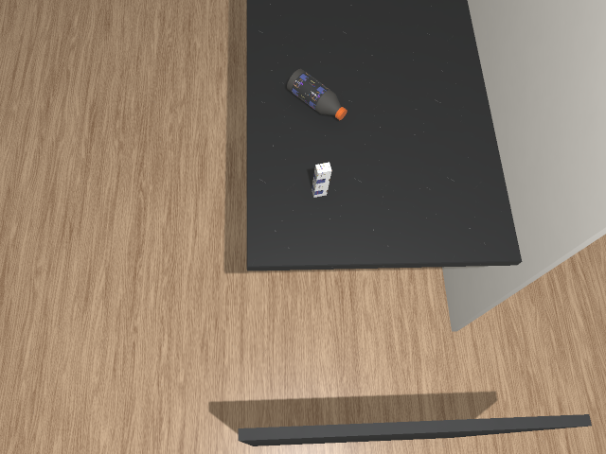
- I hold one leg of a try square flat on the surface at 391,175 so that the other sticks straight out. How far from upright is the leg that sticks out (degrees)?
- 0 deg
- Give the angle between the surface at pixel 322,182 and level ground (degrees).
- 90 deg
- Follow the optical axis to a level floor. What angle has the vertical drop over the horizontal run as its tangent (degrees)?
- 67 deg
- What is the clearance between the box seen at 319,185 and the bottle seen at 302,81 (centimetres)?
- 17.4 centimeters
